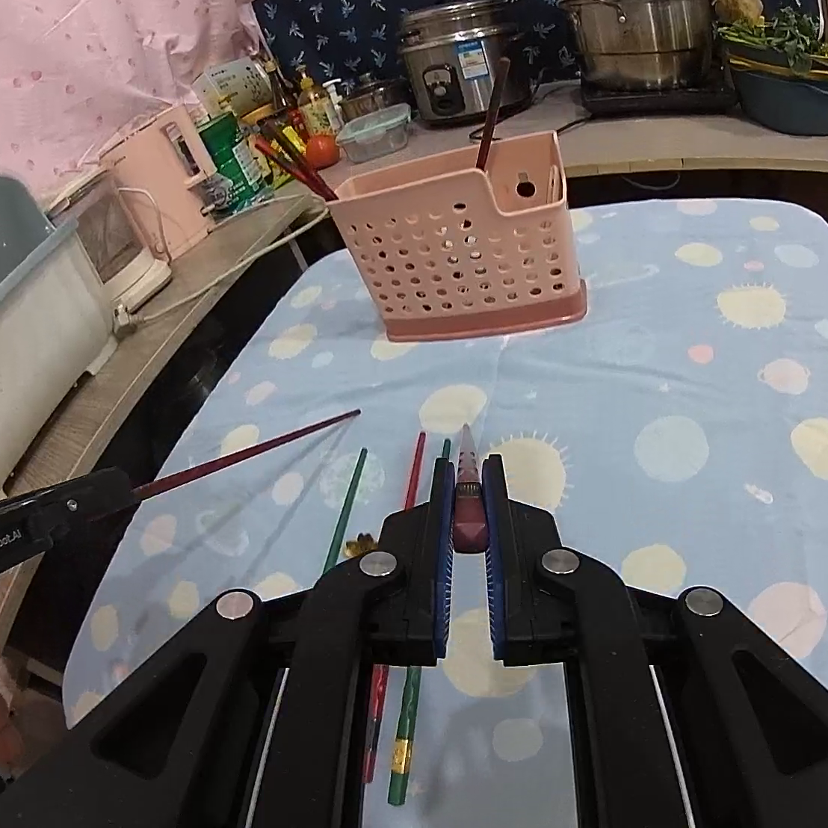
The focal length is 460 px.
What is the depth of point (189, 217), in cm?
67.0
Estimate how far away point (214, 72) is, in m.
0.882
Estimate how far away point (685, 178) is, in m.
0.567
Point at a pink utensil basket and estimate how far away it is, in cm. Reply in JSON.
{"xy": [456, 249], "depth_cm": 34.8}
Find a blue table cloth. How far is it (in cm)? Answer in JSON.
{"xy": [738, 424], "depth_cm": 25.6}
